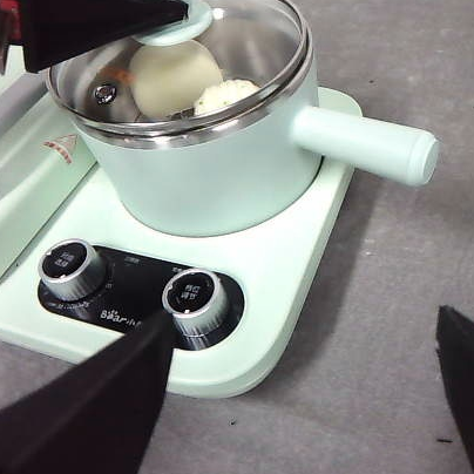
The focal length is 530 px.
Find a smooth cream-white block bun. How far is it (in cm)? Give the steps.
Location: (171, 76)
Opposite edges: (132, 84), (221, 75)
Apparent size = √((221 - 132)² + (84 - 75)²) = 89 px
Actual size ≈ 6.0 cm
Distance = focal length × actual size / apparent size = 530 × 6.0 / 89 = 35.7 cm
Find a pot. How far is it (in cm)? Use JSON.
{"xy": [216, 171], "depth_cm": 29.9}
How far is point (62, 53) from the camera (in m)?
0.273
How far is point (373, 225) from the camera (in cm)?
39.8
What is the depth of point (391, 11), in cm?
59.7
